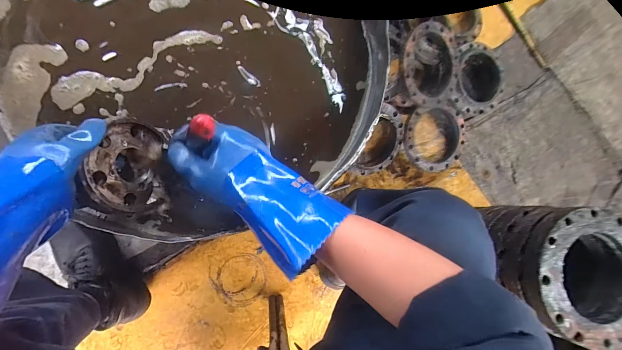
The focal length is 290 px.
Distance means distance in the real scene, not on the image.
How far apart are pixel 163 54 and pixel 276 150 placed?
22.6 cm

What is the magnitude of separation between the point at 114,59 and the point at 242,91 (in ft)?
0.609

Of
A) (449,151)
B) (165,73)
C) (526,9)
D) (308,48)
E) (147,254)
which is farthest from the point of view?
(526,9)

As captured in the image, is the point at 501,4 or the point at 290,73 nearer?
the point at 290,73

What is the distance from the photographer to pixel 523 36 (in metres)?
1.082

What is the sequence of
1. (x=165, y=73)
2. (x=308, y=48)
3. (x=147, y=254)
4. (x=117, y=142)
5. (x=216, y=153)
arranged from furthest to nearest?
(x=147, y=254) > (x=308, y=48) > (x=165, y=73) > (x=117, y=142) > (x=216, y=153)

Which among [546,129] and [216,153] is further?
[546,129]

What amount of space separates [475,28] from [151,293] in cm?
123.5

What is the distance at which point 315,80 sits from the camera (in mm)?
487

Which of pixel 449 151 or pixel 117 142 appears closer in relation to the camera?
pixel 117 142

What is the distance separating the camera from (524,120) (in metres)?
1.023

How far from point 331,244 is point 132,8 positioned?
47.0 centimetres

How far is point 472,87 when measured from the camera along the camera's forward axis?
95.8cm

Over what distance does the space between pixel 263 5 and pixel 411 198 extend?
39.1cm

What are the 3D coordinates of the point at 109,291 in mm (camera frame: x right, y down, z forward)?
(-388, 224, 568)

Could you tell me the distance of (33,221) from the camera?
0.263m

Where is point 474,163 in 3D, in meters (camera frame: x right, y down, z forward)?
(0.518, -0.036, 0.929)

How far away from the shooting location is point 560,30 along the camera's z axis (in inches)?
44.61

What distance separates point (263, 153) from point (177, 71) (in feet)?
0.799

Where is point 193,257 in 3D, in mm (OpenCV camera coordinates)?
(-288, 203, 721)

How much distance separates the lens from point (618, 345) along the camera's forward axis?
1.407 feet

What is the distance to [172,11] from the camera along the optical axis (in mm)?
464

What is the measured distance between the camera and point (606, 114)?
3.788ft
